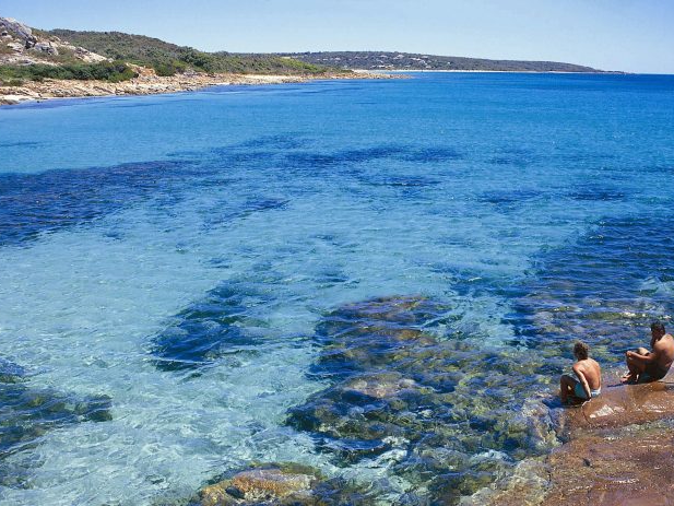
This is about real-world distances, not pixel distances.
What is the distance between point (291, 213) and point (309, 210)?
0.91 m

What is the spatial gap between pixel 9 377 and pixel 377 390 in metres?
7.98

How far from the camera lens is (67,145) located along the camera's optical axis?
143 ft

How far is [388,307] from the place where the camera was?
605 inches

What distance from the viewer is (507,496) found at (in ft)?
27.3

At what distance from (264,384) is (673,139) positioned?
45869 mm

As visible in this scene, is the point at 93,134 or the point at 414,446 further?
the point at 93,134

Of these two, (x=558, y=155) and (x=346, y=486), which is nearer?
(x=346, y=486)

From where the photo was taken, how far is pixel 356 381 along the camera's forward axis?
11.8 metres

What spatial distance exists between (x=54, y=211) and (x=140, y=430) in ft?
59.7

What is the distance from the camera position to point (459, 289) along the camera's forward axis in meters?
16.6

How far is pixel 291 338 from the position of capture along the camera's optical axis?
554 inches

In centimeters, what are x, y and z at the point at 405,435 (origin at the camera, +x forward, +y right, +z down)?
(1004, 121, 322)

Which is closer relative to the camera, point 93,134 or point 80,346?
point 80,346

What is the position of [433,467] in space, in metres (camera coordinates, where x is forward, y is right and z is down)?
(9.21, 1.55, 3.46)

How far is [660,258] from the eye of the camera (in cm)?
1839

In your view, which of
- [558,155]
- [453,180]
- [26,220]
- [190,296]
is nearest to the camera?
[190,296]

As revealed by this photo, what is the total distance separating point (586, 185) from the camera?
3008 cm

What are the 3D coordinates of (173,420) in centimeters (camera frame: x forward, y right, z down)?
(1096, -317, 323)

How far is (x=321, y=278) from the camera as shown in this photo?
17.7 metres

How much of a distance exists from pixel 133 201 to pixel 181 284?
11816mm

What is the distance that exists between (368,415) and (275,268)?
8750 mm

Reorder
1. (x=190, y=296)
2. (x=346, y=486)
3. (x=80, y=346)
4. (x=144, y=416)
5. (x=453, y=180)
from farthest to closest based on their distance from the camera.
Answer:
(x=453, y=180)
(x=190, y=296)
(x=80, y=346)
(x=144, y=416)
(x=346, y=486)
